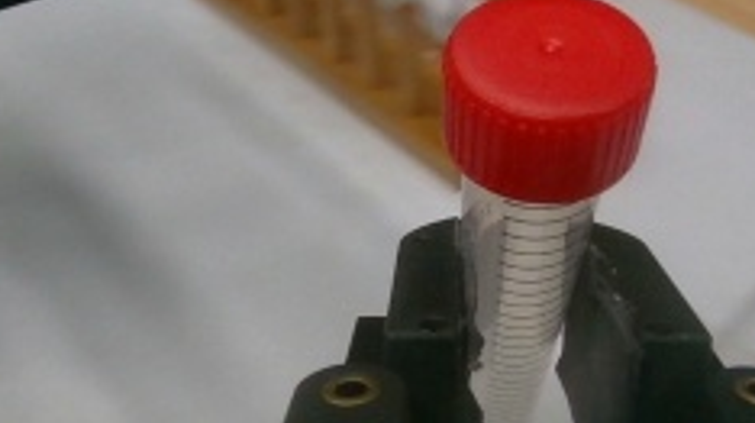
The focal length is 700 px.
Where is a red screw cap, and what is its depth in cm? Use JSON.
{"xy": [550, 66], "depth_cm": 5.5}
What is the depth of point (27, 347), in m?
0.265
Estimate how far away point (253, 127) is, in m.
0.355
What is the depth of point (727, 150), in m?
0.353
